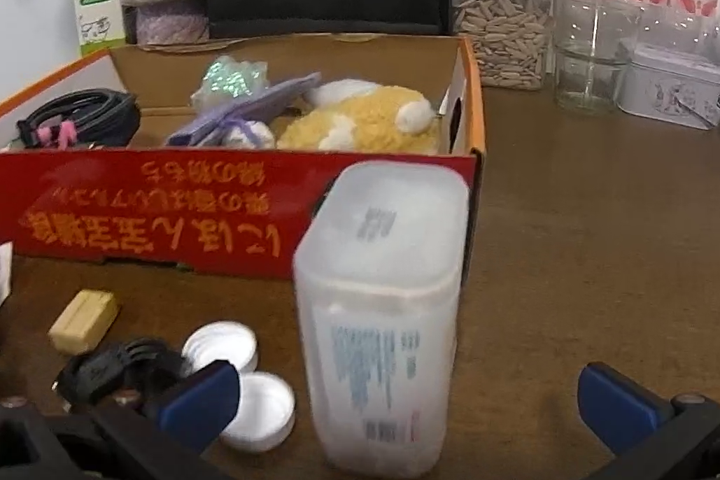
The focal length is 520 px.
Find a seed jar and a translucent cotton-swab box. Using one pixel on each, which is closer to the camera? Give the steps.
Seed jar: at (504, 24), depth: about 47.5 cm
Translucent cotton-swab box: at (380, 318), depth: about 11.5 cm
Comparison: 11.5 < 47.5
Closer: translucent cotton-swab box
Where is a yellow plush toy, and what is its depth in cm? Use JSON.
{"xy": [368, 119], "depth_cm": 28.3}
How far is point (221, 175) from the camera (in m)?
0.209
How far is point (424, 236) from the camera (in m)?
0.133
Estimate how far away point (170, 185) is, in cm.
21.3
